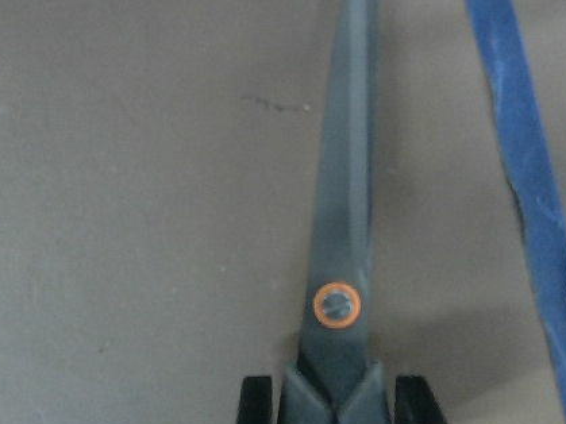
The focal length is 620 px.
distance camera to the point at x=16, y=276: 15.2 cm
the point at x=443, y=369 → the point at x=124, y=189 length: 9.0 cm
the point at x=210, y=334 observed depth: 15.5 cm
camera depth of the point at x=443, y=369: 15.5 cm
distance from the point at x=2, y=68 to the point at x=16, y=276: 4.9 cm
the point at x=2, y=68 depth value: 14.4 cm
the point at x=2, y=389 depth from viewpoint: 15.8 cm
distance camera to the point at x=124, y=189: 14.9 cm
